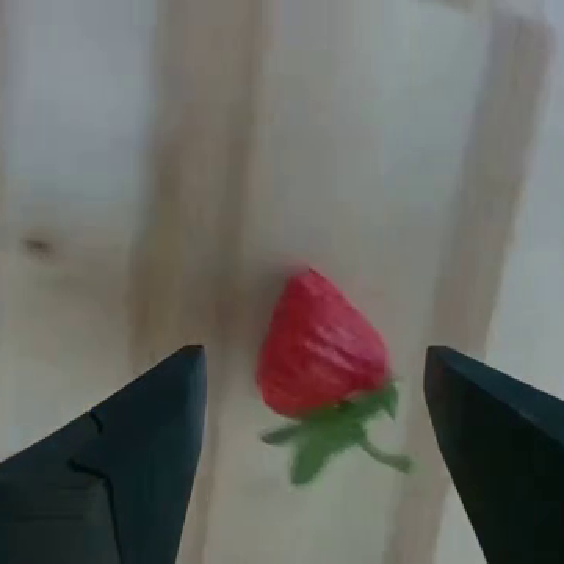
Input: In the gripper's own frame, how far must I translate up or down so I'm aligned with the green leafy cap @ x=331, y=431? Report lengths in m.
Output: down 0.025
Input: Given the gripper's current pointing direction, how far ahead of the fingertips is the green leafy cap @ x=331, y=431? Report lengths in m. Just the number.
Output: 0.011
